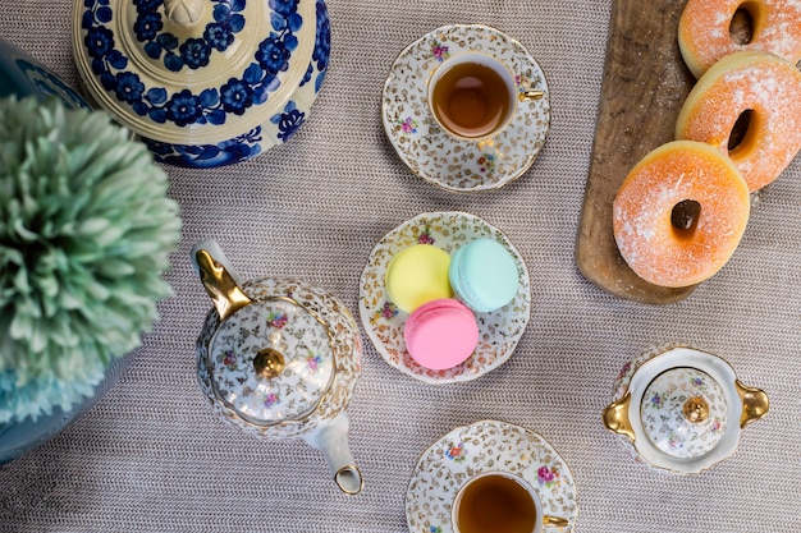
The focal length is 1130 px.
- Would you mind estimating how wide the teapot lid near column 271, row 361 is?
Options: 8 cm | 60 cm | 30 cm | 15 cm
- 8 cm
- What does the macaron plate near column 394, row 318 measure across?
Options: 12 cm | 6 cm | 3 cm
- 12 cm
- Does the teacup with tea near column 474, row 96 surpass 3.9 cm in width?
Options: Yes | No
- Yes
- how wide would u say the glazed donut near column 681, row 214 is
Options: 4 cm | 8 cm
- 8 cm
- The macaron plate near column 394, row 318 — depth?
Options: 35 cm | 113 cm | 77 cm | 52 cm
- 77 cm
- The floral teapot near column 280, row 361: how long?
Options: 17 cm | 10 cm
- 17 cm
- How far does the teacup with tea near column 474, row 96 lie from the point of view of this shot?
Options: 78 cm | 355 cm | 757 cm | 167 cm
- 78 cm
